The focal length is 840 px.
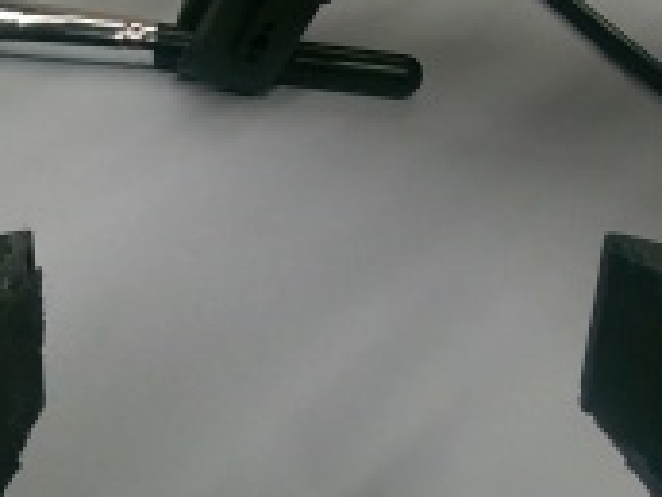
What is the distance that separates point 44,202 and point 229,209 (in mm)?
46

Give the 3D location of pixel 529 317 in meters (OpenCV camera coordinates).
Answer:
(0.045, 0.016, 0.201)

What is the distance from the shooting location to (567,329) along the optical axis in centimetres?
20.0

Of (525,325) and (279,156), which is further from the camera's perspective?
(279,156)

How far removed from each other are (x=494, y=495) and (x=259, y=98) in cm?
12.1

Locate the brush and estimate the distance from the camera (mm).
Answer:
(82,36), 227 mm

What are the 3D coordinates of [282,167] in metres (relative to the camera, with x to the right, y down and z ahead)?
(-0.013, -0.021, 0.218)

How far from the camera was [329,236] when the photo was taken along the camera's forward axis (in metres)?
0.21

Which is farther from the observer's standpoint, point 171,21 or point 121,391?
point 171,21

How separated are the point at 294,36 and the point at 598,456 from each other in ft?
0.40

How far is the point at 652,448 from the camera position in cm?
9.4

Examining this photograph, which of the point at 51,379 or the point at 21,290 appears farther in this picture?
the point at 51,379

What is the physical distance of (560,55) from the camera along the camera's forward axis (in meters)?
0.26

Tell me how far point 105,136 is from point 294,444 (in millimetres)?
97

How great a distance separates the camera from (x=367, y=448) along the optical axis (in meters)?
0.17

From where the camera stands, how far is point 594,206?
0.743ft

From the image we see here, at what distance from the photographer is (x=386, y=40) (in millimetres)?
255

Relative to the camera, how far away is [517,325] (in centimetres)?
19.9
